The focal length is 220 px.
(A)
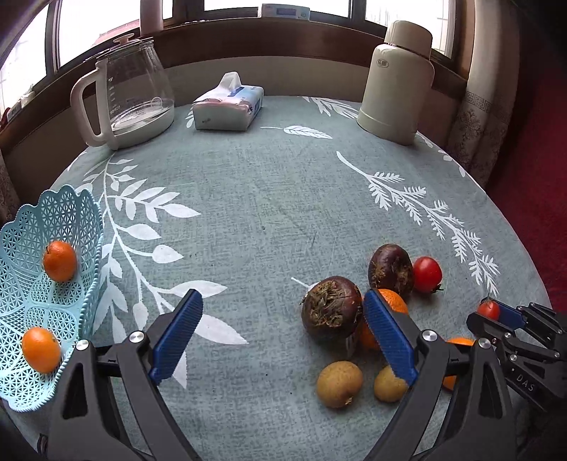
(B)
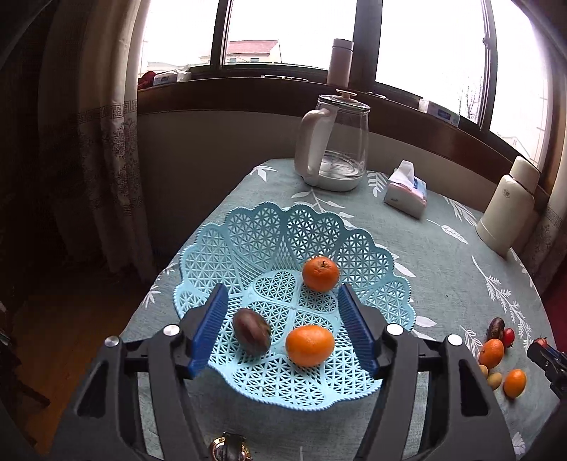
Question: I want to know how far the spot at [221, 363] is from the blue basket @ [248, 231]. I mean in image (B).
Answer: I get 0.150 m.

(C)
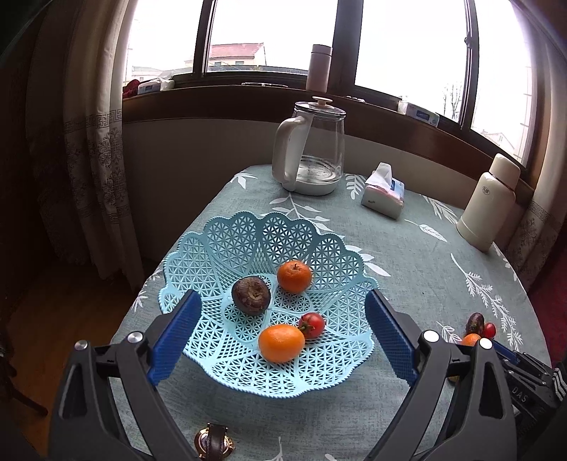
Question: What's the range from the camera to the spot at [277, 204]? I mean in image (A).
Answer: Around 0.206 m.

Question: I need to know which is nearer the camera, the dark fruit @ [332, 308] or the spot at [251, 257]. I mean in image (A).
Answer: The dark fruit @ [332, 308] is closer.

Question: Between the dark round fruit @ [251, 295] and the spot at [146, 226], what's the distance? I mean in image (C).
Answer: Around 0.948 m.

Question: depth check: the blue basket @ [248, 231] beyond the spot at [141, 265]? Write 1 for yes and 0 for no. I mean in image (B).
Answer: 0

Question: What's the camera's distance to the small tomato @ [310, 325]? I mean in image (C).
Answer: About 0.197 m from the camera.

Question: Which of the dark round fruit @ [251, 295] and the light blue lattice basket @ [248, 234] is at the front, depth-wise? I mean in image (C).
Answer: The dark round fruit, by the look of it.

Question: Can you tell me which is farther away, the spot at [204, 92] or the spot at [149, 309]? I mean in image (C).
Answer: The spot at [204, 92], I'd say.

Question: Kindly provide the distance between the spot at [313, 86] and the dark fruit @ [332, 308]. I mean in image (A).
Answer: It comes to 0.594 m.

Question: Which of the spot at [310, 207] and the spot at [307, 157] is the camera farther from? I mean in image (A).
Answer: The farther one is the spot at [307, 157].

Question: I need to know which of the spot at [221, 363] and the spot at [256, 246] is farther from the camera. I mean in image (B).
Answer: The spot at [256, 246] is further.

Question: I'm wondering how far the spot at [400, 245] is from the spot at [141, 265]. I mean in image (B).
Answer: About 1.065 m apart.

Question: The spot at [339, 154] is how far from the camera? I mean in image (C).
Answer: Looks like 0.445 m.

